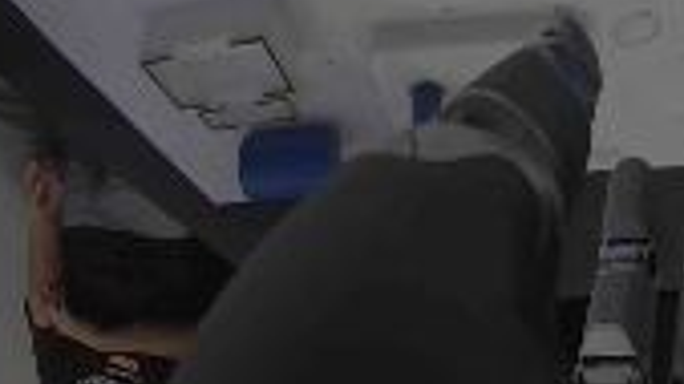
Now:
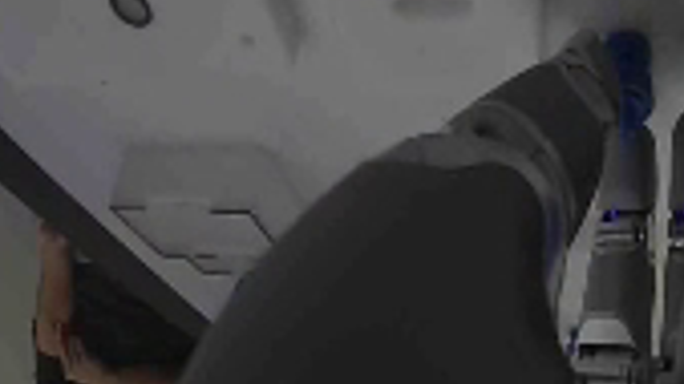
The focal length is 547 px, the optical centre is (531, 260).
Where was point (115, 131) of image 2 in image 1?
[141, 0]
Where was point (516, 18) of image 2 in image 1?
out of view
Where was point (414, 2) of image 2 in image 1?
out of view
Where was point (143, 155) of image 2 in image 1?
[166, 17]
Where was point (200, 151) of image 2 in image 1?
[215, 3]
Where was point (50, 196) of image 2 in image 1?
[71, 93]
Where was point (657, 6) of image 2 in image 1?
out of view
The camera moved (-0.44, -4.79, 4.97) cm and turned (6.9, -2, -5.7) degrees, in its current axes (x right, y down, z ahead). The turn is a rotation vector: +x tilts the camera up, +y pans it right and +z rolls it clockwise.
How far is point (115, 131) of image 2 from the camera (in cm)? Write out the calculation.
Same point in image 1: (141, 0)
Lens distortion: too large to triangulate
Depth by eye ≈ 17.1 cm
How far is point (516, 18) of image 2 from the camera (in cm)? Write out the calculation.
Same point in image 1: out of view, so can't triangulate
Depth by eye ≈ 12.2 cm
